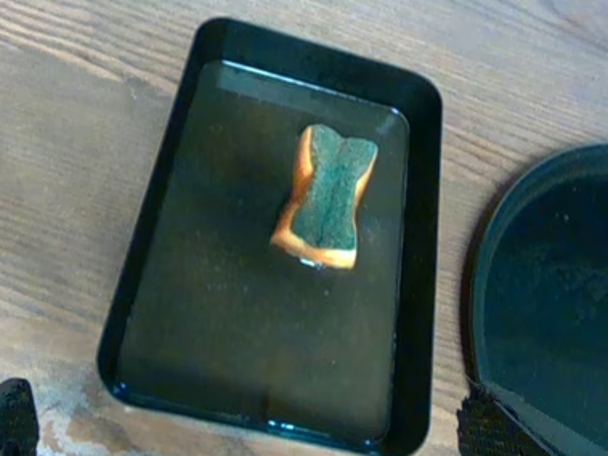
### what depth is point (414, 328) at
13.6 inches.

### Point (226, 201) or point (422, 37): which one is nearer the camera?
Point (226, 201).

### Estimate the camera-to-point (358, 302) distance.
14.0 inches.

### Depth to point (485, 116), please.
18.0 inches.

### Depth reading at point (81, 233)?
12.5 inches.

